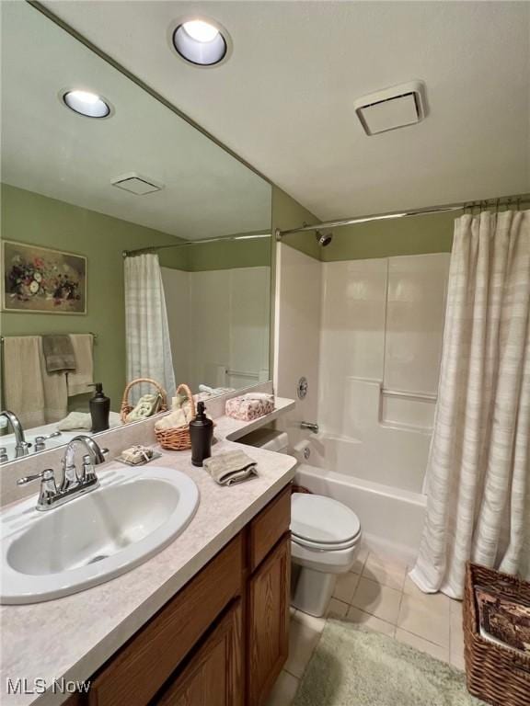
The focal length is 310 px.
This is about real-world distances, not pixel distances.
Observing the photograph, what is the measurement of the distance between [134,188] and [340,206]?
1.56m

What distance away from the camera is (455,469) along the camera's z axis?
1.68m

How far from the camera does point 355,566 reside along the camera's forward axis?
1846 mm

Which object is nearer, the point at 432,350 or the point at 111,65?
the point at 111,65

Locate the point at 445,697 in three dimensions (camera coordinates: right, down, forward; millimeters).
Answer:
(691, 1317, 1183)

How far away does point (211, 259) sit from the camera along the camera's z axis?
65.3 inches

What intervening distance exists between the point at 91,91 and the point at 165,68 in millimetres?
260

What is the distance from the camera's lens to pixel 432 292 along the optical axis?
2.34m

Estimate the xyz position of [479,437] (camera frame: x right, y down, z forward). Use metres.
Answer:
(1.10, 0.43, 1.58)

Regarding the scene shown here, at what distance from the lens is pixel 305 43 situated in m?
0.96

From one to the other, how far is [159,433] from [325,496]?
3.88 feet

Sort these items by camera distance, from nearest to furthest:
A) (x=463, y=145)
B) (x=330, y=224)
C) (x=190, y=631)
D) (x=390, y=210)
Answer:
(x=190, y=631) < (x=463, y=145) < (x=330, y=224) < (x=390, y=210)

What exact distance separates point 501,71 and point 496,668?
2.12 metres

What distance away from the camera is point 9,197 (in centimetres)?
86

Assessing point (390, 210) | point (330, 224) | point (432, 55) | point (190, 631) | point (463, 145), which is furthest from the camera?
point (390, 210)

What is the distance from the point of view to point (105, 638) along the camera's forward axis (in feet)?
1.63

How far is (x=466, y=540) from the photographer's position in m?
1.62

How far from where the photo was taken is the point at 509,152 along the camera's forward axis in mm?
1541

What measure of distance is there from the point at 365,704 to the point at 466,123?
2.35 metres

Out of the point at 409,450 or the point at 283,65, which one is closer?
the point at 283,65

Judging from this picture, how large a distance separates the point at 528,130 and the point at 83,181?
1.85m

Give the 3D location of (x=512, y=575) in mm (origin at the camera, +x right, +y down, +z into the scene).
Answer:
(1197, 1081, 1500)

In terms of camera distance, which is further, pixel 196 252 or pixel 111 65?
pixel 196 252
